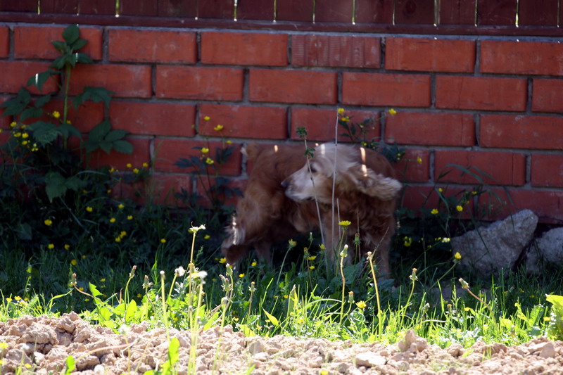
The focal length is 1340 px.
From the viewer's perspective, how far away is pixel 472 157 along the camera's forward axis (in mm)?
8000

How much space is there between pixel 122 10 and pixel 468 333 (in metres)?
4.08

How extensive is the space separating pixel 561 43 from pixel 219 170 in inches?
87.2

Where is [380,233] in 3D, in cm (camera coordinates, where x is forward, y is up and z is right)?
(725, -25, 54)

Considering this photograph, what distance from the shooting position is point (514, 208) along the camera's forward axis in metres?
7.98

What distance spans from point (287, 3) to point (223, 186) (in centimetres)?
118

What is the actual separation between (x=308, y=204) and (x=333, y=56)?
103 centimetres

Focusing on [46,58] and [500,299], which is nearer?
[500,299]

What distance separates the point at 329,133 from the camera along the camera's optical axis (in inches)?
321

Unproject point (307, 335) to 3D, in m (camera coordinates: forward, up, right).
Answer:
(5.04, -0.56, 0.10)

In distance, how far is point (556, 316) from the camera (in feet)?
15.6

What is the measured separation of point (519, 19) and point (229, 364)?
4121 mm

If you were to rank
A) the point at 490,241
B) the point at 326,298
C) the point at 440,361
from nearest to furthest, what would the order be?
the point at 440,361
the point at 326,298
the point at 490,241

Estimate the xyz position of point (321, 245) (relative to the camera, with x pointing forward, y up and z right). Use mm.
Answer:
(6570, -284, 195)

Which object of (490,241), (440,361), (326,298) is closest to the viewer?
(440,361)

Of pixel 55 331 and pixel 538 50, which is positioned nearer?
pixel 55 331

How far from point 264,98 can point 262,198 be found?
76 cm

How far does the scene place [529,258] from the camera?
760 centimetres

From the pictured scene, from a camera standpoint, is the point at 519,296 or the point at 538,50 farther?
the point at 538,50

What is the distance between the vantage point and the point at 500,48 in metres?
7.77

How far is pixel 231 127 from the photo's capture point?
27.1 feet

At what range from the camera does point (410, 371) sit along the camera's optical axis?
165 inches

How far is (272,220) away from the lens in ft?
25.7
